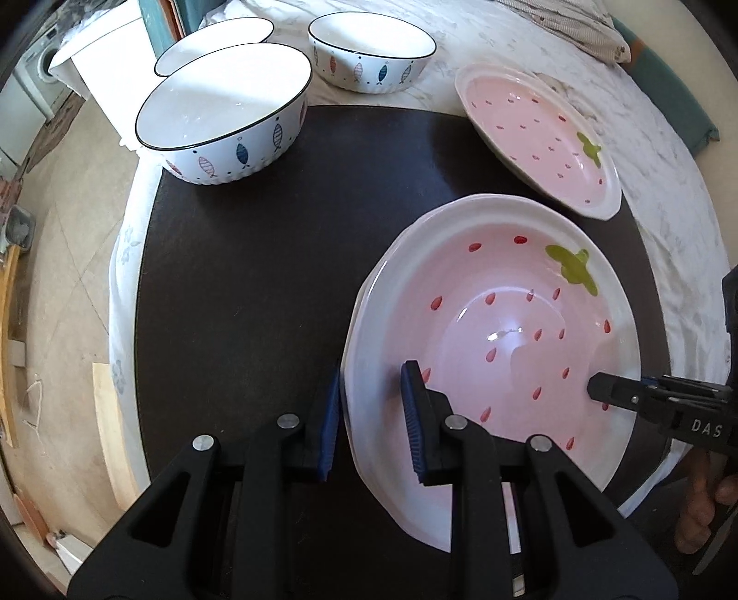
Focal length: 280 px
From the viewpoint of this photo, the spot at [286, 360] is 13.8 centimeters away.
The depth of the spot at [277, 236] is 15.5 centimeters.
In this image, the depth of the spot at [398, 522] is roughly 8.8 centimeters.
The distance from the camera to the spot at [377, 489] is 9.2 centimeters.
The camera is separated from the spot at [436, 63] by 23.3 centimeters.
From the camera's viewpoint, the closer of the spot at [527, 83] and the spot at [521, 206] is the spot at [521, 206].
The distance from the spot at [286, 360] to the spot at [398, 522] is 9.5 centimeters.
The direct distance between the spot at [436, 63] and the spot at [521, 206] works out to 22.9 centimeters.
